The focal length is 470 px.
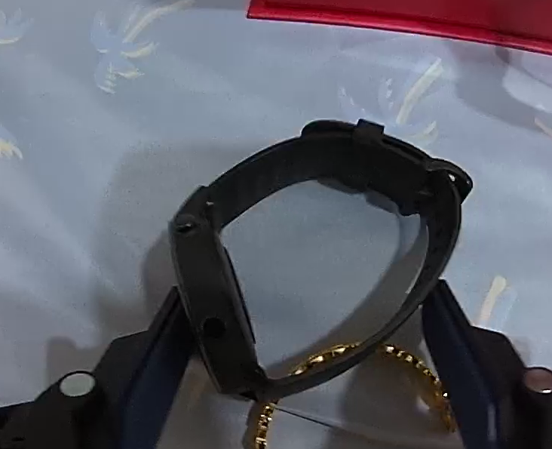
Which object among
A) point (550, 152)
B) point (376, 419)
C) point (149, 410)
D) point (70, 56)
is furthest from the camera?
point (70, 56)

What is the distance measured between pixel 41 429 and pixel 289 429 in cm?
7.5

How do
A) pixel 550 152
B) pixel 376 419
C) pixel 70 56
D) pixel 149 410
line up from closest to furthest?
pixel 149 410, pixel 376 419, pixel 550 152, pixel 70 56

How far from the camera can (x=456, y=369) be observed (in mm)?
91

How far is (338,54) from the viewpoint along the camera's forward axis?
15.8 centimetres

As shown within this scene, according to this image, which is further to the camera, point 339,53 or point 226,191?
point 339,53

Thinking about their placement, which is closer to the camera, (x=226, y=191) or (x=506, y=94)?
(x=226, y=191)

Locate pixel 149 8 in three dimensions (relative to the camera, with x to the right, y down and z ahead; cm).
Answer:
(-5.3, -8.7, 17.0)

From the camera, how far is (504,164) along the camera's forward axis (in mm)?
142

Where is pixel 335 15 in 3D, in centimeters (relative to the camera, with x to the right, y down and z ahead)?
(2.2, -7.9, 16.2)

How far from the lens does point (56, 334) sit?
0.438 feet

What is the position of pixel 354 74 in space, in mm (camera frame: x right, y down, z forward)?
(28, -53, 156)

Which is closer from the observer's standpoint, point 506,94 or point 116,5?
point 506,94

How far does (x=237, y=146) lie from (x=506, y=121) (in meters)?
0.095

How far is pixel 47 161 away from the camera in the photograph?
0.152 metres

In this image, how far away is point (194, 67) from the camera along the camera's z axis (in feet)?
0.524

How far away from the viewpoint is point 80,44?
0.167 meters

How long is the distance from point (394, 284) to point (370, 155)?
3.9 cm

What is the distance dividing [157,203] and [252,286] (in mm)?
40

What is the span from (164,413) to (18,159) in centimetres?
11.3

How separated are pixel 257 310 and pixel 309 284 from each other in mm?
17

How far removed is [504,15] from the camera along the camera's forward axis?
147 millimetres

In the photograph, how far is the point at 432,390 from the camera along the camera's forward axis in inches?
4.82
